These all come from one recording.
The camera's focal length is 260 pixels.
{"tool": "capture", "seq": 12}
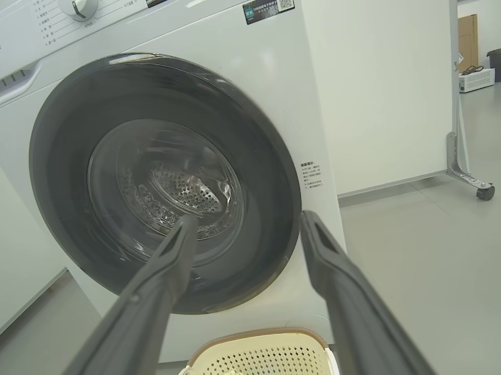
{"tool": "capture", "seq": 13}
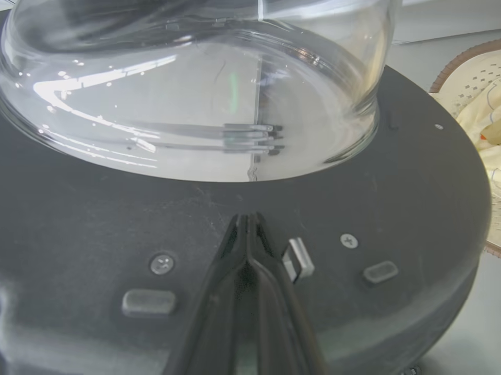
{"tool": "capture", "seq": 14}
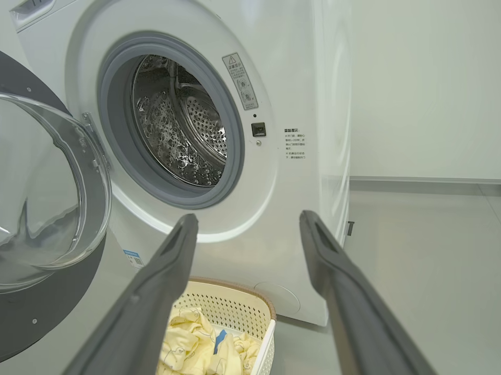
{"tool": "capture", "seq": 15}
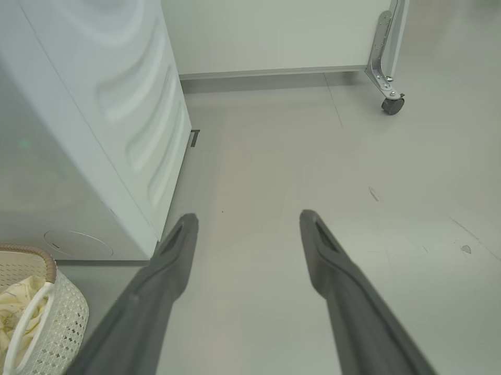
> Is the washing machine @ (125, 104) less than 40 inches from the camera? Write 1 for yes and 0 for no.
1
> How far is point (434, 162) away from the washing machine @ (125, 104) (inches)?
27.2
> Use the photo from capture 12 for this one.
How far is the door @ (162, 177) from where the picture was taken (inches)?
19.2
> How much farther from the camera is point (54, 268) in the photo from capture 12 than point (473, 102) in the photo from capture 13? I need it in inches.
34.1
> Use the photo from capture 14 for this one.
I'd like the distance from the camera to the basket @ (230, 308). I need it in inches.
23.3
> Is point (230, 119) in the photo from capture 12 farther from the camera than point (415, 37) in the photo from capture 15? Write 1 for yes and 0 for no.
0
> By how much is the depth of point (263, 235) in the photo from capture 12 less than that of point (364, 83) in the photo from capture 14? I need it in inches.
16.5
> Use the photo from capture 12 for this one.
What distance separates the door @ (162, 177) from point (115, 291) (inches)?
10.1
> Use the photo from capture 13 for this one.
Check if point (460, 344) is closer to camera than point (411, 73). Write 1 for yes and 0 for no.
1
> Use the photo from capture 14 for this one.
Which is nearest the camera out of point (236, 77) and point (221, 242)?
point (236, 77)
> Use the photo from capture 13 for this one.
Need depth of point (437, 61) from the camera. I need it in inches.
19.0
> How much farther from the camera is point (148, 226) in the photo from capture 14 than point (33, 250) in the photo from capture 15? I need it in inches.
10.7
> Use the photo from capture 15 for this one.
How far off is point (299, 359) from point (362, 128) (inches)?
24.0
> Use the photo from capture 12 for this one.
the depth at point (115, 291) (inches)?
20.6
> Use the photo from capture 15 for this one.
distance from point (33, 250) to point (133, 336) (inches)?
16.6
